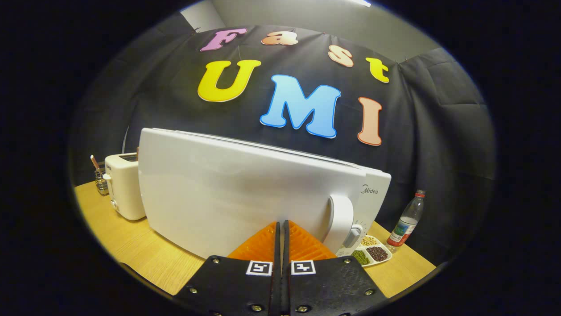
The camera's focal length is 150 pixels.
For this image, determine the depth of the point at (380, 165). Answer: 64.4cm
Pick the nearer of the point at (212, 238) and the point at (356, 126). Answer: the point at (212, 238)
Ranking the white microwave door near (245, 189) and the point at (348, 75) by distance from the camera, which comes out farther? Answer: the point at (348, 75)
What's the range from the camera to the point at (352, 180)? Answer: 14.2cm
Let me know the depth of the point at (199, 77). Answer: 58.3cm
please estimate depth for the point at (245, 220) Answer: 14.9cm
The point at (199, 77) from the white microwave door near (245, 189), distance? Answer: 80.1cm
